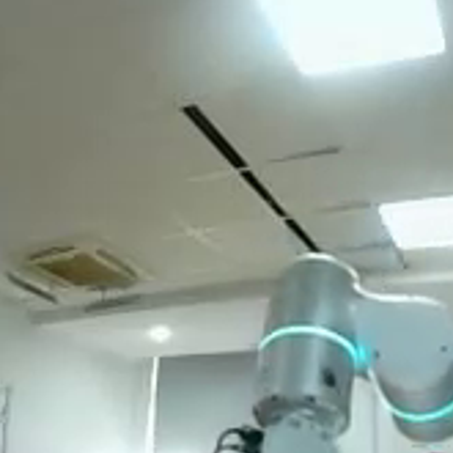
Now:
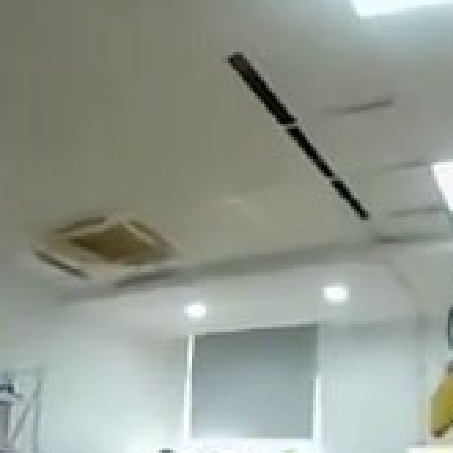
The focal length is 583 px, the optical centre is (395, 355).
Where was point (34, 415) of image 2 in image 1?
[2, 431]
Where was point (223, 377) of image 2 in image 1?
[185, 399]
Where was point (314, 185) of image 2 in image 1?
[268, 222]
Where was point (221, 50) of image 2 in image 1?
[175, 102]
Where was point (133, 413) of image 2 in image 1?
[97, 431]
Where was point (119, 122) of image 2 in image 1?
[85, 161]
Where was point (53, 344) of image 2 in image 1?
[22, 363]
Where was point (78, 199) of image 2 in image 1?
[47, 226]
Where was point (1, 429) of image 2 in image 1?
out of view
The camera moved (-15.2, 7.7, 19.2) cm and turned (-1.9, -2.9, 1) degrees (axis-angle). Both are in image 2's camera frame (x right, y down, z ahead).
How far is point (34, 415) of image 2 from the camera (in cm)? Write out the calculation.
Match in image 1: (2, 431)
Lens distortion: too large to triangulate
Estimated depth ≈ 412.0 cm
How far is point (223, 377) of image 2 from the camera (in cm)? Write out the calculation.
Match in image 1: (185, 399)
Lens distortion: too large to triangulate
Estimated depth ≈ 527.3 cm
